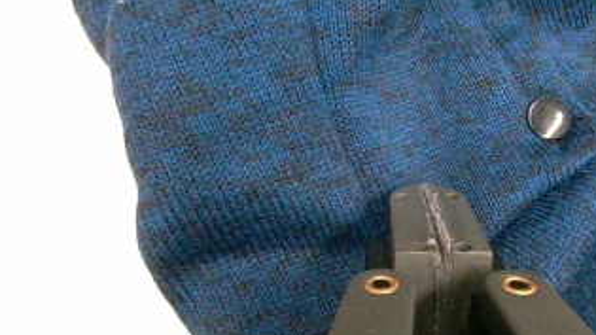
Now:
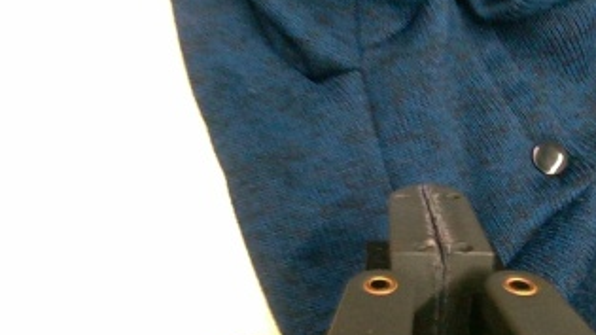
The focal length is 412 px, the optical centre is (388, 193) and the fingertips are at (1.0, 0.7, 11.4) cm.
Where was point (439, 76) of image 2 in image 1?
[412, 7]
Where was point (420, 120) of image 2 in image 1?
[381, 59]
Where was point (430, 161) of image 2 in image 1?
[390, 114]
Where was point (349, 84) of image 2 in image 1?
out of view
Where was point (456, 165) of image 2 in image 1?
[426, 121]
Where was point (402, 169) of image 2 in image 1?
[354, 123]
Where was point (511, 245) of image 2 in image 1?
[493, 222]
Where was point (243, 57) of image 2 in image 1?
out of view
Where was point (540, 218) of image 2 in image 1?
[532, 192]
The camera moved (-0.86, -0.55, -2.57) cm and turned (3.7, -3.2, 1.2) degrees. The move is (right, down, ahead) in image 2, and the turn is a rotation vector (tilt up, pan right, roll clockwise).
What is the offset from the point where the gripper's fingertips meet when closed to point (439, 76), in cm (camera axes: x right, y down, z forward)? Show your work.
Same point in image 1: (412, 7)
Lens distortion: small
Corrected for the turn = (412, 7) rotated by (-3.7, 3.2, -1.2) degrees = (431, 37)
Disparity in y = 37 - 76 = -39 px
Pixels from centre = 37 - 193 = -156 px
Depth = (focal length * move down - pixels from centre * move ahead) / disparity = (412 * (-0.55) - (-156) * (-2.57)) / (-39) = (-226.6 - 400.92) / (-39) = -627.52 / (-39) = 16.1 cm
Right of the camera = (x - centre x) * depth / focal length = (439 - 388) * 16.1 / 412 = 2.0 cm
Down from the camera = (y - centre y) * depth / focal length = (76 - 193) * 16.1 / 412 = -4.6 cm
Offset = (right, down, depth) - fingertips = (2.0, -4.6, 16.1) - (1.0, 0.7, 11.4) = (1.0, -5.3, 4.7) cm
Would closing now pinch that exact spot? no
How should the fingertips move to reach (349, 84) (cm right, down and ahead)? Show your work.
Same point in image 1: out of view, so can't triangulate
Estimated depth: about 14.7 cm
Right of the camera = (x - centre x) * depth / focal length = (349 - 388) * 14.7 / 412 = -1.4 cm
Down from the camera = (y - centre y) * depth / focal length = (84 - 193) * 14.7 / 412 = -3.9 cm
Offset = (right, down, depth) - fingertips = (-1.4, -3.9, 14.7) - (1.0, 0.7, 11.4) = (-2.4, -4.6, 3.3) cm
Would closing now pinch that exact spot? no
